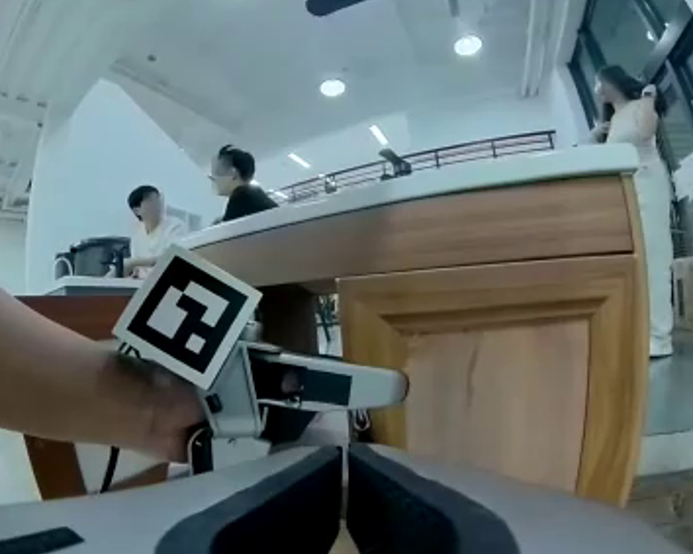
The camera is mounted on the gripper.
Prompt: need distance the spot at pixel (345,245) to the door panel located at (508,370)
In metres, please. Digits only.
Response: 0.21

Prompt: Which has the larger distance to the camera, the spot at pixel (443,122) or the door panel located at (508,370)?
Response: spot at pixel (443,122)

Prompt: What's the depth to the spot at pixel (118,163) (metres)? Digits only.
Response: 3.02

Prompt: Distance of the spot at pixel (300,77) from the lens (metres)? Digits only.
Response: 5.69

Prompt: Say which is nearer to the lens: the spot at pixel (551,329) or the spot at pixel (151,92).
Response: spot at pixel (551,329)

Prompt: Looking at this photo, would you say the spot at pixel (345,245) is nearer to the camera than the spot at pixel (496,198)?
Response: no

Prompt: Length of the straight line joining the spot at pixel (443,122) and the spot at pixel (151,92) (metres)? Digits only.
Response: 6.77

